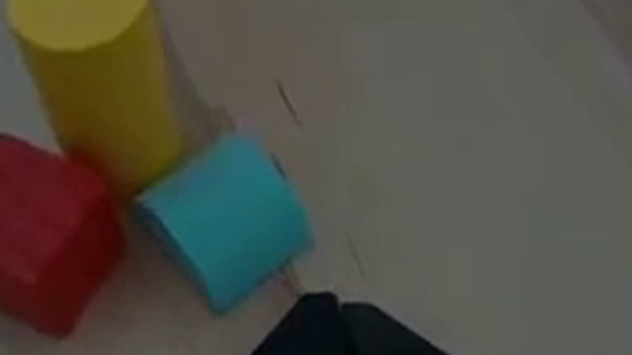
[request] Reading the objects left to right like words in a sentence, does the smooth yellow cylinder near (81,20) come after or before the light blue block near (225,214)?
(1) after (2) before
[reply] (2) before
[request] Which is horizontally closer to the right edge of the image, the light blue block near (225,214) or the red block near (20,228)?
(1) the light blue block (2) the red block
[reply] (1) the light blue block
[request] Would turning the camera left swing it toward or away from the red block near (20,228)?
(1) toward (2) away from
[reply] (1) toward
